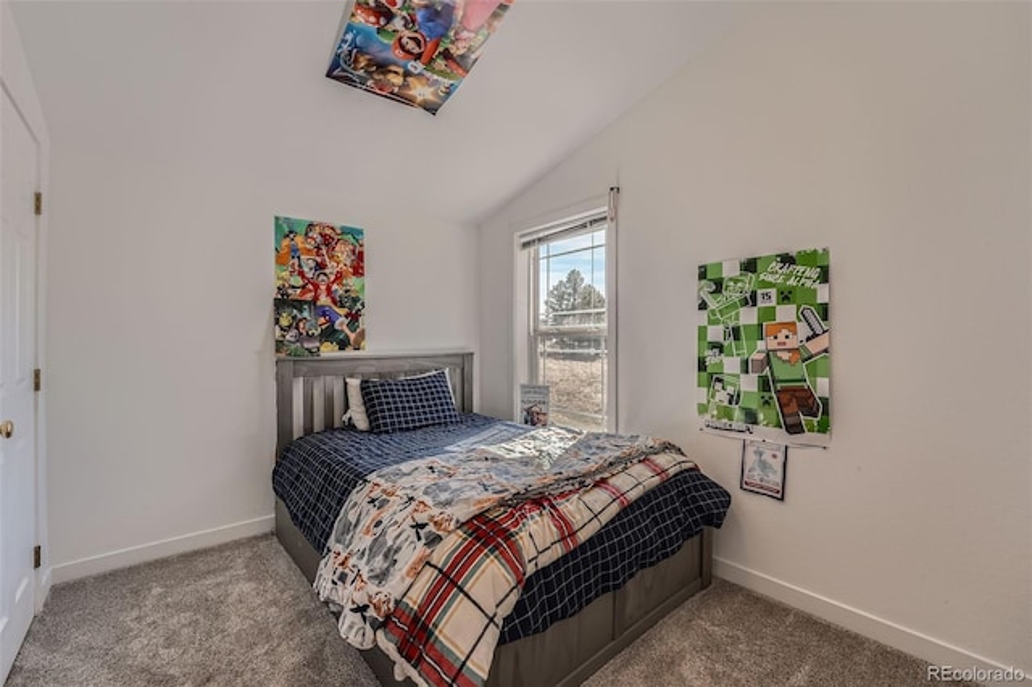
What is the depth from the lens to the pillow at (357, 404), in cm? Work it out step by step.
Edge pixels: (356, 378), (356, 429)
True size parallel to the image plane ≈ 31.9 cm
Size in the image = 429 - 378 = 51 px
Focal length ≈ 470 px
Depth = focal length * true size / size in the image = 470 * 31.9 / 51 = 294.0 cm
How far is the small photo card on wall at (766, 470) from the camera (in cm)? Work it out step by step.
Edge pixels: (763, 440), (763, 495)
True size parallel to the image plane ≈ 25.8 cm
Size in the image = 495 - 440 = 55 px
Depth = focal length * true size / size in the image = 470 * 25.8 / 55 = 220.5 cm
